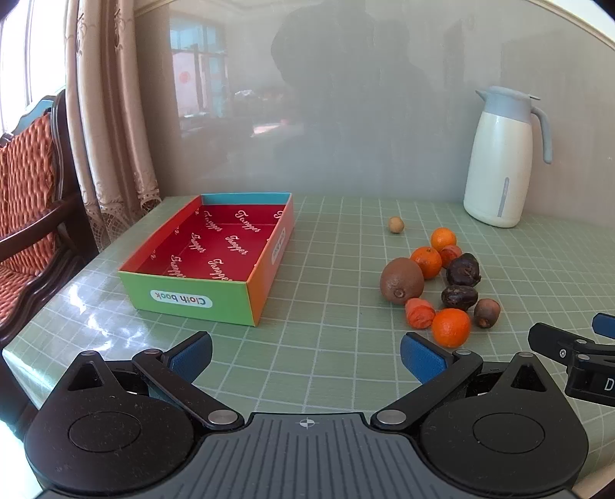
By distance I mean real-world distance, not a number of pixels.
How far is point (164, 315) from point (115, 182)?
1.550ft

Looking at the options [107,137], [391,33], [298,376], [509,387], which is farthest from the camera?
[107,137]

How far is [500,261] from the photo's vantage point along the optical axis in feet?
1.21

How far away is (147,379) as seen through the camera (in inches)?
2.98

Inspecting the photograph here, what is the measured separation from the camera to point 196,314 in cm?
28.8

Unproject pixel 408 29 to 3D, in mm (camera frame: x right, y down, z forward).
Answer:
(200, -466, 394)

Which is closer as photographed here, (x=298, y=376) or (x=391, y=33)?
(x=298, y=376)

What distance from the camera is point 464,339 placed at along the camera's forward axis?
23.8 centimetres

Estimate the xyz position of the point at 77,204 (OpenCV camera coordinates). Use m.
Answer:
(-0.603, -0.162, 0.564)

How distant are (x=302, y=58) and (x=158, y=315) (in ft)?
1.76

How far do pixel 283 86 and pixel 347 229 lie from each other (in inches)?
13.38

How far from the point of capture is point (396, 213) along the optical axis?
504mm

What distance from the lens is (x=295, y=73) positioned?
494mm

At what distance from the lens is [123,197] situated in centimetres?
59.3

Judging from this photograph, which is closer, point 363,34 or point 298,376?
point 298,376

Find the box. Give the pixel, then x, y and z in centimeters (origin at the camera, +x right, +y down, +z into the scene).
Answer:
(215,257), at (-13.0, -1.1, 39.7)

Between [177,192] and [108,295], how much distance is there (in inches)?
17.35

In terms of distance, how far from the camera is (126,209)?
1.985ft
